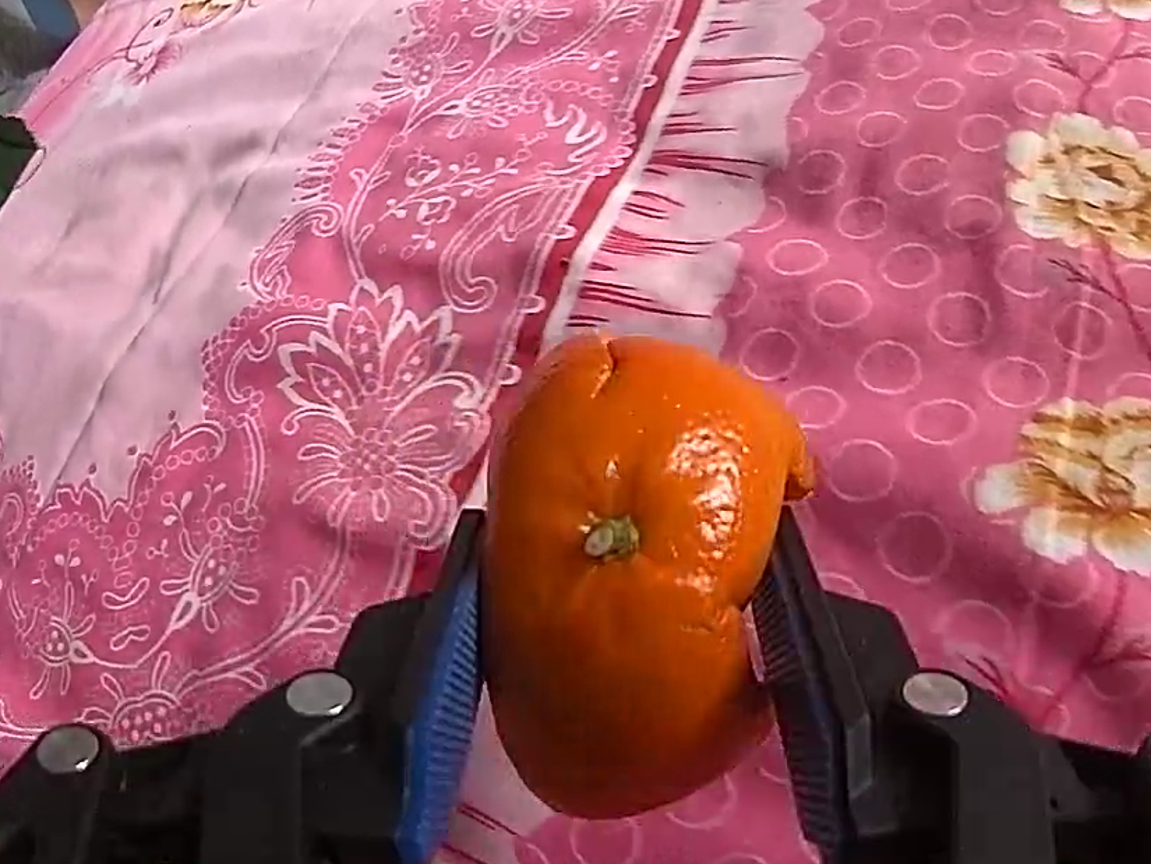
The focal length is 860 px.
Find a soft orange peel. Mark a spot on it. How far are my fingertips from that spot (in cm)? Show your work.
Where the fingertips would meet: at (635, 550), depth: about 12.9 cm
Soft orange peel: at (631, 565), depth: about 9.5 cm
Ahead = object depth - fingertip depth = 9.5 - 12.9 = -3.4 cm
Right of the fingertips: about -0.1 cm
Down from the fingertips: about -0.8 cm
Straight-line distance = sqrt(ahead^2 + right^2 + down^2) = sqrt((-3.4)^2 + (-0.1)^2 + (-0.8)^2) = 3.5 cm
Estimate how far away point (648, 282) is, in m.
0.232
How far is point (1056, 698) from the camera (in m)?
0.135
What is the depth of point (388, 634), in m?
0.092
